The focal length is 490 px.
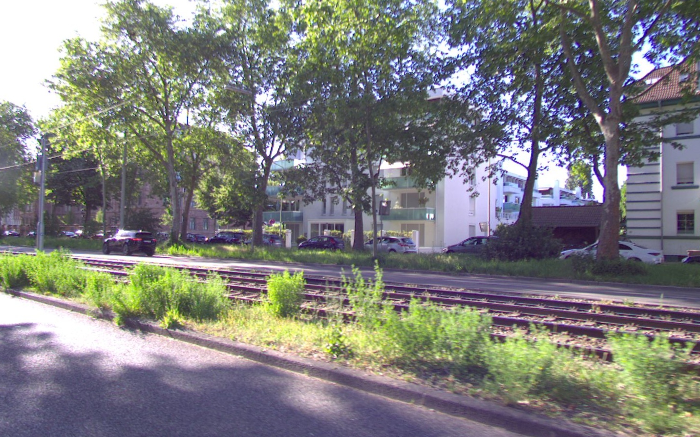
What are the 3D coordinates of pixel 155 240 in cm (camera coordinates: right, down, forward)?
(-1261, 142, 3104)

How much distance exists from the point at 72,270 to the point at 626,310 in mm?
11540

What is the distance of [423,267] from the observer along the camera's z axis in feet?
71.2

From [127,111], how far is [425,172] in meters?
19.6

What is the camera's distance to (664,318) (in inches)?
366

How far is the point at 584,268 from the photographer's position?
1799cm

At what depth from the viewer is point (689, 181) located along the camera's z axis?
33758 mm

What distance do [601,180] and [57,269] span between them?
18152 millimetres

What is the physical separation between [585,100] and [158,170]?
33.5 metres

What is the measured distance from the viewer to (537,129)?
25.8m

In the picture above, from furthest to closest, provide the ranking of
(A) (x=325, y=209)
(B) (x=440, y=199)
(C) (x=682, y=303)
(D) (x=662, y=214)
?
(A) (x=325, y=209)
(B) (x=440, y=199)
(D) (x=662, y=214)
(C) (x=682, y=303)

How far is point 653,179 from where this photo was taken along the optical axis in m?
34.8

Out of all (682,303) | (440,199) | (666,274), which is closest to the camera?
(682,303)

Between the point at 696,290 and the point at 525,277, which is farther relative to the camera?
the point at 525,277

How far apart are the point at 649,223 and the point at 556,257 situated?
636 inches

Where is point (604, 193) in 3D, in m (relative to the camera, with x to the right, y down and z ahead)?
(9.27, -0.91, 18.14)

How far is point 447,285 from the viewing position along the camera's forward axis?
1393cm

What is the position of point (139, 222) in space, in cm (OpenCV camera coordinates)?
(-1952, 36, 4456)

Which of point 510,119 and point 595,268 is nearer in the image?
point 595,268

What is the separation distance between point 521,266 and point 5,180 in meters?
60.8

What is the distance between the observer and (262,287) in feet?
44.3

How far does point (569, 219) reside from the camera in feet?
125

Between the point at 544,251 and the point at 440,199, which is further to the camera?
the point at 440,199
